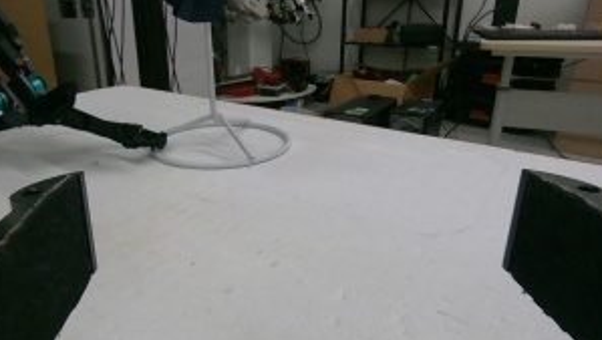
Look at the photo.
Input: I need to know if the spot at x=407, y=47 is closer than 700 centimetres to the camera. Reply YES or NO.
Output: YES
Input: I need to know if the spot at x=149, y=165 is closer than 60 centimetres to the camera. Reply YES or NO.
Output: YES
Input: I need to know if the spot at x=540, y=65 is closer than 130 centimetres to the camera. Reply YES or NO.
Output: NO
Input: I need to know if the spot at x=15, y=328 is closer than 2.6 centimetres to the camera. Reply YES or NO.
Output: NO
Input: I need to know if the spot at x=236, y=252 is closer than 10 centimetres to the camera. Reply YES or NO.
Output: NO
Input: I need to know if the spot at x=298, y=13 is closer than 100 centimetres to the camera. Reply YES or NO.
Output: NO
